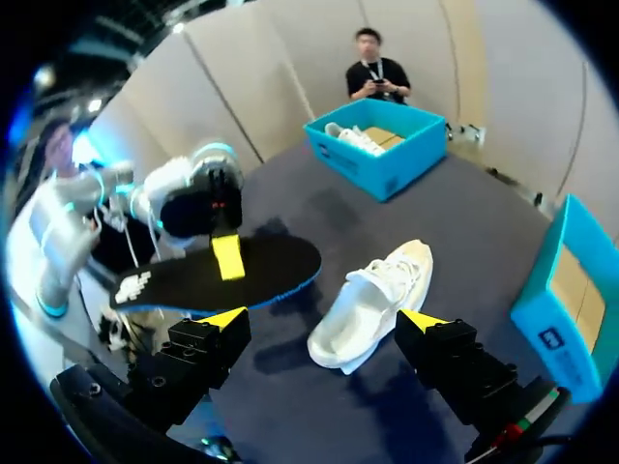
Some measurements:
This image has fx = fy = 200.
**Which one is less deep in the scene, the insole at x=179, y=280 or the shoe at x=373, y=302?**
The insole.

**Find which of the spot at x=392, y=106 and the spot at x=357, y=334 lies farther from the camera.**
The spot at x=392, y=106.

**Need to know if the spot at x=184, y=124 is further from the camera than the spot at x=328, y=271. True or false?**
True.

